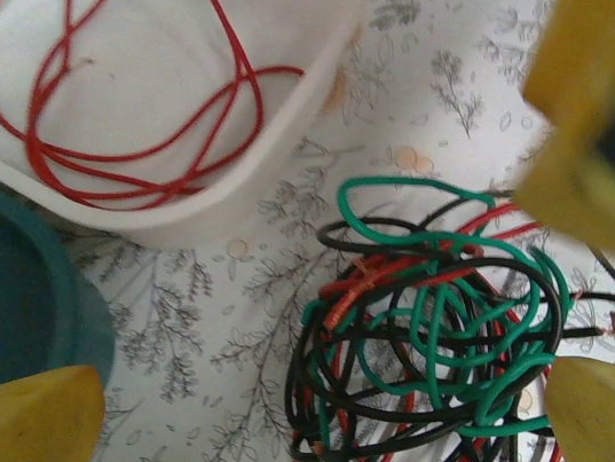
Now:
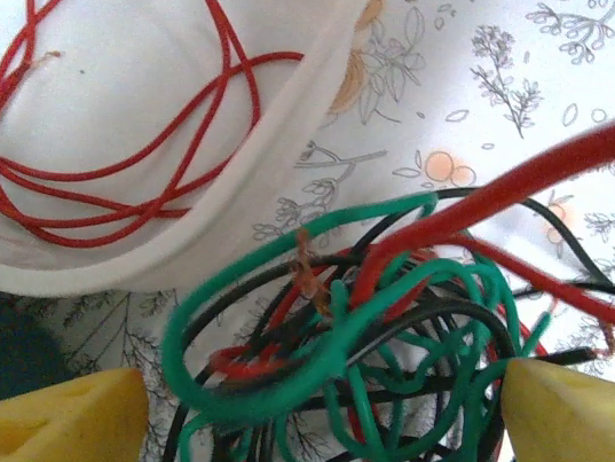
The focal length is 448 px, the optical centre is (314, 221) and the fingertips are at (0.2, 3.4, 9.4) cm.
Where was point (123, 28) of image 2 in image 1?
[146, 40]
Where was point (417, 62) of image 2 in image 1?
[388, 78]
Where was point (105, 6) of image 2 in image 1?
[131, 22]
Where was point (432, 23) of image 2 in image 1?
[400, 48]
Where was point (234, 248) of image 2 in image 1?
[242, 218]
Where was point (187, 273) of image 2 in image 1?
[204, 238]
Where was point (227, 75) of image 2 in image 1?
[237, 83]
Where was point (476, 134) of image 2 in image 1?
[435, 134]
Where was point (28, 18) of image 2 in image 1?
[64, 31]
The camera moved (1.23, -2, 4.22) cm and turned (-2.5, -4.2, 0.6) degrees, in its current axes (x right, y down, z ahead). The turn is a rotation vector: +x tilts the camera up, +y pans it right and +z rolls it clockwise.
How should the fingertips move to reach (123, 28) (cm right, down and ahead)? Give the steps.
In image 1: (146, 40)
Lens distortion: small
Corrected for the turn = (146, 40) rotated by (2.5, 4.2, -0.6) degrees = (178, 23)
Shift in x = 178 - 123 = 55 px
Pixels from centre = 178 - 314 = -136 px
Depth = (focal length * move right - pixels from centre * move ahead) / shift = (448 * 1.23 - (-136) * 4.22) / 55 = (551.04 - (-573.92)) / 55 = 1124.96 / 55 = 20.5 cm
Right of the camera: about -8.8 cm
Down from the camera: about -8.9 cm
Offset = (right, down, depth) - fingertips = (-8.8, -8.9, 20.5) - (0.2, 3.4, 9.4) = (-9.0, -12.3, 11.1) cm
Between the fingers? no
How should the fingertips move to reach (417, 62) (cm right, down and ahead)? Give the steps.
In image 1: (388, 78)
Lens distortion: small
Corrected for the turn = (388, 78) rotated by (2.5, 4.2, -0.6) degrees = (422, 53)
Shift in y = 53 - 62 = -9 px, too small to triangulate
Depth: about 19.0 cm
Right of the camera = (x - centre x) * depth / focal length = (417 - 314) * 19.0 / 448 = 4.4 cm
Down from the camera = (y - centre y) * depth / focal length = (62 - 221) * 19.0 / 448 = -6.7 cm
Offset = (right, down, depth) - fingertips = (4.4, -6.7, 19.0) - (0.2, 3.4, 9.4) = (4.2, -10.1, 9.6) cm
Between the fingers? no
